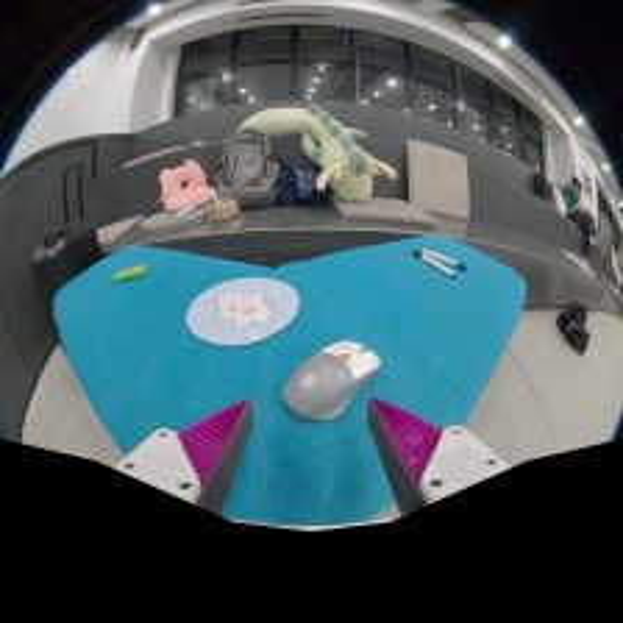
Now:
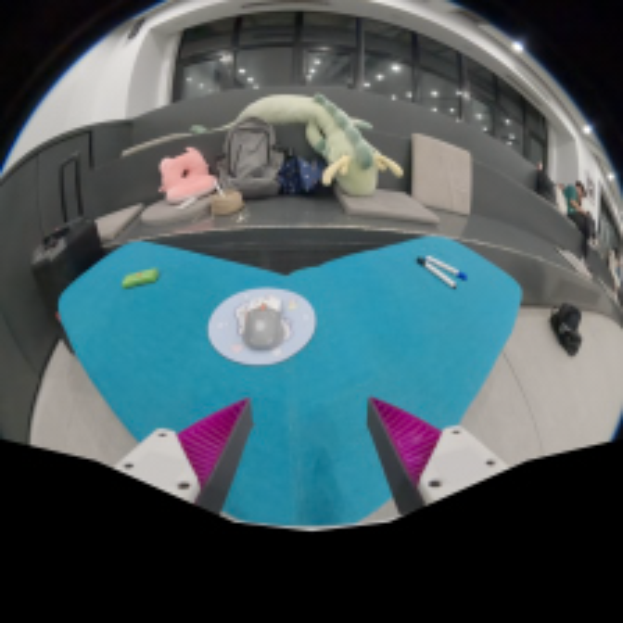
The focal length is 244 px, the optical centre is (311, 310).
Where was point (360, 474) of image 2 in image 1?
[344, 470]
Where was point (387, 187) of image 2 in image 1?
[385, 196]
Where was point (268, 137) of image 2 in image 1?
[263, 147]
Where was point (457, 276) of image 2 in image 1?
[456, 267]
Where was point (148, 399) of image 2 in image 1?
[119, 378]
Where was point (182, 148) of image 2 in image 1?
[181, 160]
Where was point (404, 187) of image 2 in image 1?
[402, 195]
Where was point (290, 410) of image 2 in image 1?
[263, 392]
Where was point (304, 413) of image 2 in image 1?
[279, 396]
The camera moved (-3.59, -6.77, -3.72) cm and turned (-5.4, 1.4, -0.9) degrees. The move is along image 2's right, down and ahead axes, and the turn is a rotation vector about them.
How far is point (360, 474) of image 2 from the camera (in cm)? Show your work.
Match in image 1: (344, 470)
Lens distortion: too large to triangulate
Depth ≈ 24.9 cm
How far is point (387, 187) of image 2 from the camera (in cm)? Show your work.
Match in image 1: (385, 196)
Lens distortion: too large to triangulate
Depth ≈ 130.1 cm
